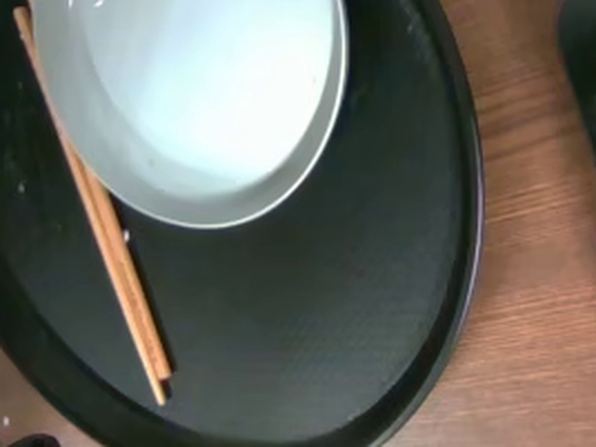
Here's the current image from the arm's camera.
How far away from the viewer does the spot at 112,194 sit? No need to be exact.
436 mm
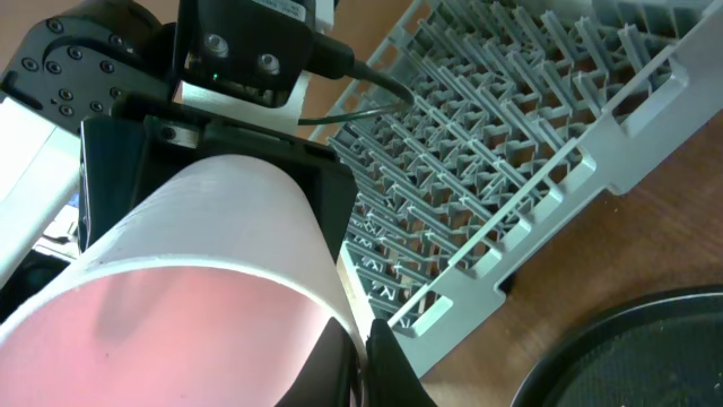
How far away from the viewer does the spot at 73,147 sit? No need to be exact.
209 mm
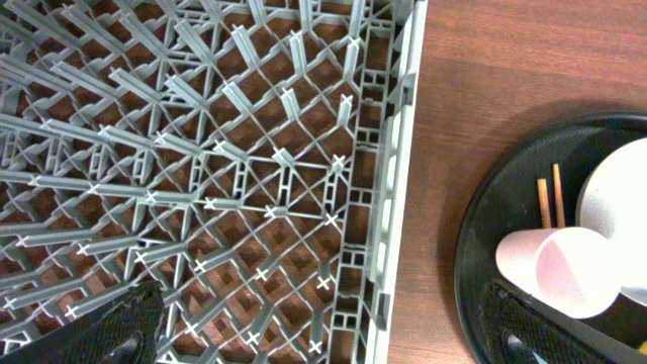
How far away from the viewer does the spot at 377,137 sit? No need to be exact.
366 mm
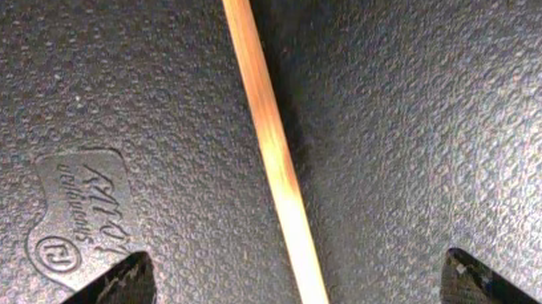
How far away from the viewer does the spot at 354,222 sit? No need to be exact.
129 mm
